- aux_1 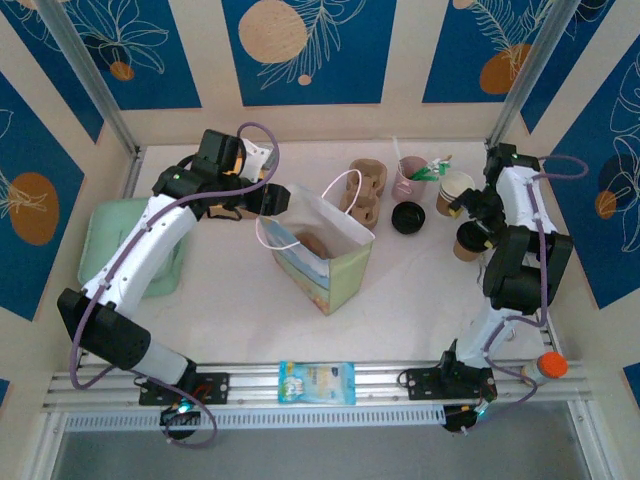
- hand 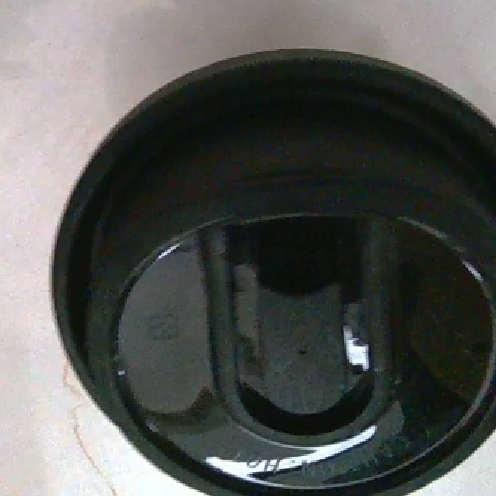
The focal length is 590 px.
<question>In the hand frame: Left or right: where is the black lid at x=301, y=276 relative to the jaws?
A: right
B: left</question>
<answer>A</answer>
